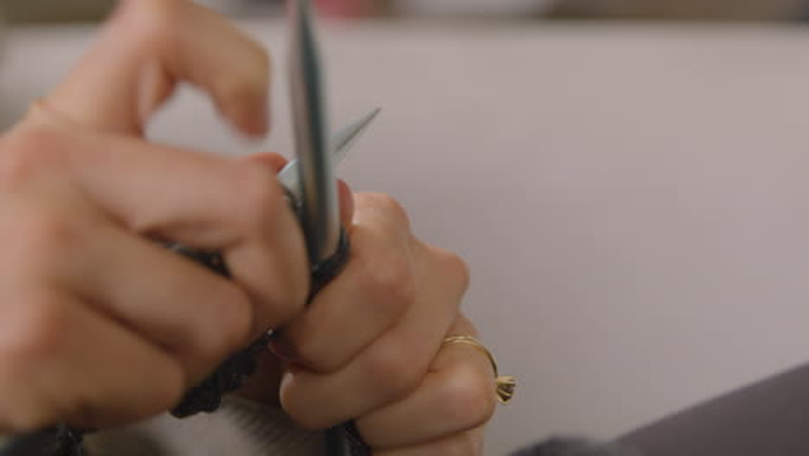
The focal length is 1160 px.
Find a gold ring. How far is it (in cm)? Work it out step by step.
Pixel: (498, 379)
Opposite edges: (460, 335), (512, 396)
Apparent size = sqrt((512 - 460)^2 + (396 - 335)^2) = 80 px
Actual size: about 2.1 cm
Depth = focal length * actual size / apparent size = 1160 * 2.1 / 80 = 30.4 cm
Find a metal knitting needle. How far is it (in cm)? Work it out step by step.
Pixel: (337, 156)
Opposite edges: (284, 185), (381, 111)
Apparent size = sqrt((381 - 284)^2 + (185 - 111)^2) = 122 px
Actual size: about 2.7 cm
Depth = focal length * actual size / apparent size = 1160 * 2.7 / 122 = 25.7 cm
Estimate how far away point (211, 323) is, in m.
0.211
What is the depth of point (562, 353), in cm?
41.5
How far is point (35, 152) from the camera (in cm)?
20.6
